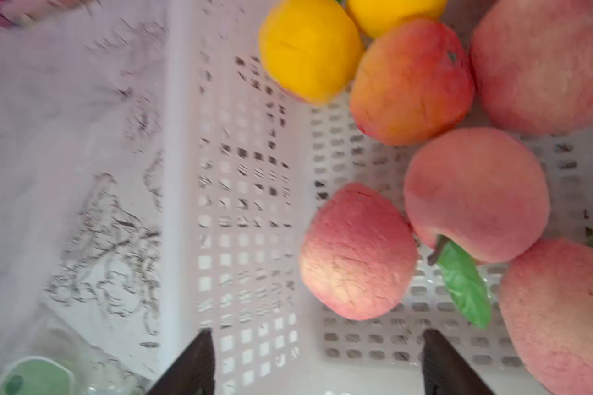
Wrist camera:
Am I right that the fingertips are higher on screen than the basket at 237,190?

No.

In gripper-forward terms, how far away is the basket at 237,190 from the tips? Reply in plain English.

Approximately 4.0 inches.

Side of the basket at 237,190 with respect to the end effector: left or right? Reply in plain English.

Left, as far as I can tell.

